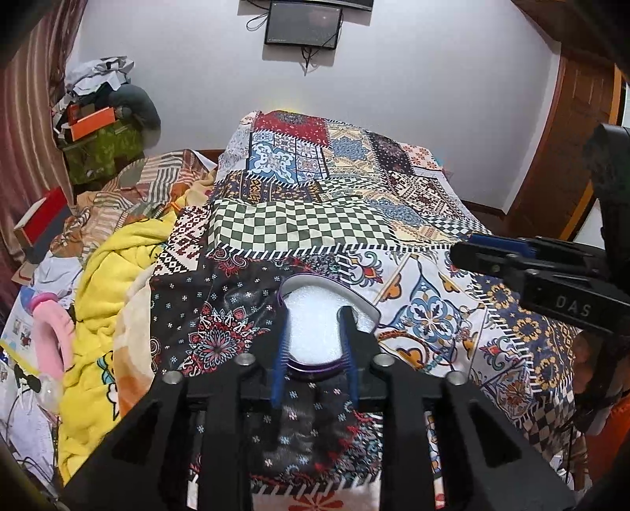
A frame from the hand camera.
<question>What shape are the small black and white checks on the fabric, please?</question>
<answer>The checks are square.</answer>
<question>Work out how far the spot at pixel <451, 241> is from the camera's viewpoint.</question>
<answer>0.348 m</answer>
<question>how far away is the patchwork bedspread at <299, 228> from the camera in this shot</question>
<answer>0.317 m</answer>
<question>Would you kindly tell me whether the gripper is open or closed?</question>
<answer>The gripper is open.</answer>
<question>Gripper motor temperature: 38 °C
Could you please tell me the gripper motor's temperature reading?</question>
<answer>The gripper motor temperature is 38 °C.</answer>
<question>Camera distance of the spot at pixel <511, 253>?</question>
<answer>0.111 m</answer>
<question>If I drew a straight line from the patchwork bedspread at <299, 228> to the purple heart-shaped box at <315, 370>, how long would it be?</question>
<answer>0.190 m</answer>
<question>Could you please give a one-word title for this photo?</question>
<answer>Bedroom</answer>
